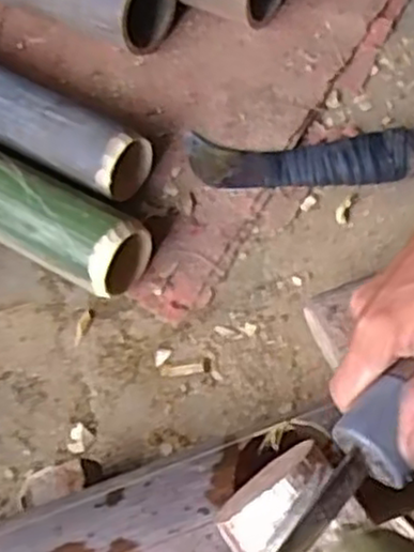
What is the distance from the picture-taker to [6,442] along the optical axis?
57.8 centimetres

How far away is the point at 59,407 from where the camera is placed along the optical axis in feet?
1.922

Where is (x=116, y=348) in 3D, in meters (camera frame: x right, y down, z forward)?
(-0.067, 0.052, 0.601)

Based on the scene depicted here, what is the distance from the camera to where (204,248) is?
623 mm

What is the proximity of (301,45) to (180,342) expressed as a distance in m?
0.308

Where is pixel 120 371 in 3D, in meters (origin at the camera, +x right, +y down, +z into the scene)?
(-0.063, 0.069, 0.592)

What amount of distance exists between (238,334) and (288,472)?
207 mm

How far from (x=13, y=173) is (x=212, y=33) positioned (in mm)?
249

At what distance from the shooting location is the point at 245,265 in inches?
24.15

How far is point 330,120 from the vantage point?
663 mm

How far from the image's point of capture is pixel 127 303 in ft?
2.014

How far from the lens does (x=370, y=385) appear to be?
14.29 inches

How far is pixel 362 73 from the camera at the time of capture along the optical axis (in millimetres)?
679

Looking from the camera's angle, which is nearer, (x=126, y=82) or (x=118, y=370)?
(x=118, y=370)

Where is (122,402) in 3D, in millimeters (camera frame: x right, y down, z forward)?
(-59, 90, 581)

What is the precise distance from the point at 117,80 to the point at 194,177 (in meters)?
0.139

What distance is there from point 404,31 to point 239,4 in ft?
0.547

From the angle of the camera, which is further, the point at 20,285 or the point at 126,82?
the point at 126,82

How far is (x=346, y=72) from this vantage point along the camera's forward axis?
0.678 m

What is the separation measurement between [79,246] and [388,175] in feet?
0.833
